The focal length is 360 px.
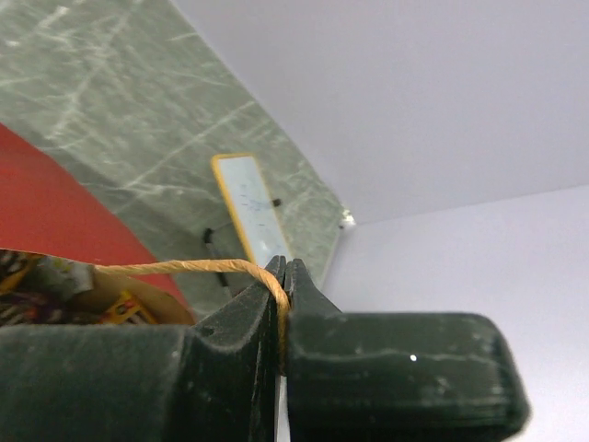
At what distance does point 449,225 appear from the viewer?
2.295ft

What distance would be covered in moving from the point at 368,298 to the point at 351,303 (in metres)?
0.039

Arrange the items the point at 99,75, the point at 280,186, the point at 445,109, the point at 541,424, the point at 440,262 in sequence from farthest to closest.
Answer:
the point at 280,186 > the point at 440,262 > the point at 445,109 > the point at 99,75 > the point at 541,424

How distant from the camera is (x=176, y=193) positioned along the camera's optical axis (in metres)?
0.543

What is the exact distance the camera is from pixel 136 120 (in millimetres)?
514

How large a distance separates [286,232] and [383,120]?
10.71 inches

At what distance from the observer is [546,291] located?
1.677 ft

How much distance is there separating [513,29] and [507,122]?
0.141 meters

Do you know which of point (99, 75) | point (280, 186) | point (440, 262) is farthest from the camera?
point (280, 186)

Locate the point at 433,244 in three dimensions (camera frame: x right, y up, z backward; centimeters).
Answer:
(25.4, -5.0, -69.3)

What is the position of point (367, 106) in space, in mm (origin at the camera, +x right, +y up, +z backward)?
(114, 193, -621)

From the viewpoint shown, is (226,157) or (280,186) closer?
(226,157)

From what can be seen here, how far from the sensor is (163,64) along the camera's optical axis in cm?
55.9

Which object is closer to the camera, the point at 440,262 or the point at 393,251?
the point at 440,262

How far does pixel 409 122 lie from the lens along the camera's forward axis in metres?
0.616

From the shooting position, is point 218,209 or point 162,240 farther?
point 218,209

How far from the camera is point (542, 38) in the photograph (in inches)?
17.60

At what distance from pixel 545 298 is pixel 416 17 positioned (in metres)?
0.428

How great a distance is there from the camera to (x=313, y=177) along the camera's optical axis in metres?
0.786

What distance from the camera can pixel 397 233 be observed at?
0.775 meters

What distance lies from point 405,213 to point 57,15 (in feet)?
2.227

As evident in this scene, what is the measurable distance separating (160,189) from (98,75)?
171mm

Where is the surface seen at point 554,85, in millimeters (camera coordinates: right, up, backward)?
(342, 180, -483)
